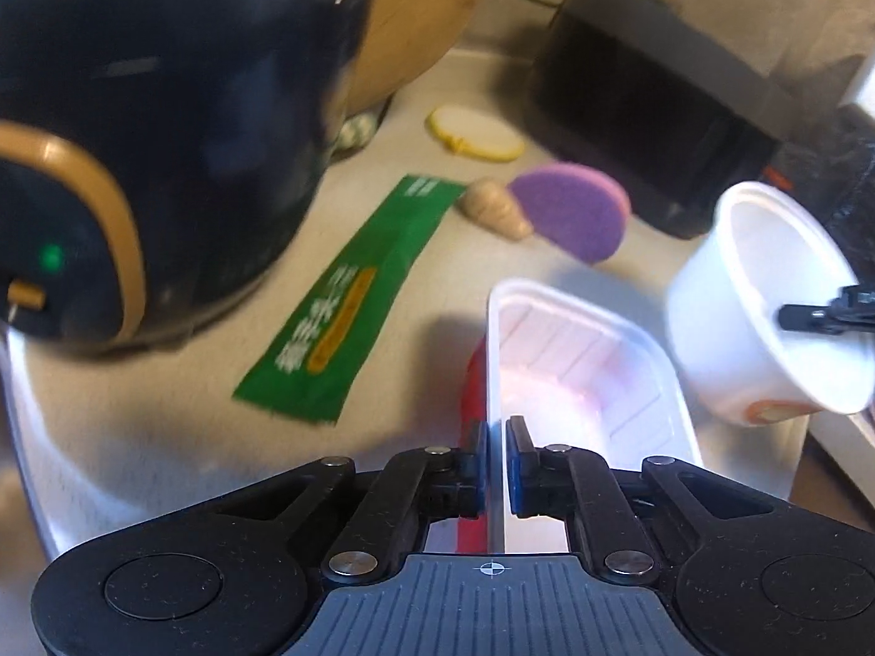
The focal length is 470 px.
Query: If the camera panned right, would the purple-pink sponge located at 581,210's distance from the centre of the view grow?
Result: no
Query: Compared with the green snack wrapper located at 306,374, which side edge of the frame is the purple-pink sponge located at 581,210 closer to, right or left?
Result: right
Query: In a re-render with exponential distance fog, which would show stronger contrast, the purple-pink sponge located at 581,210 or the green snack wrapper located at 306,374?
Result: the green snack wrapper
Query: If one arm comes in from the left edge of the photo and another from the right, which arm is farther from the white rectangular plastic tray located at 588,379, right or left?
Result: left
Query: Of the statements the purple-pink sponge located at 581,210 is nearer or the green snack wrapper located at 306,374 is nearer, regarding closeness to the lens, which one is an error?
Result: the purple-pink sponge is nearer
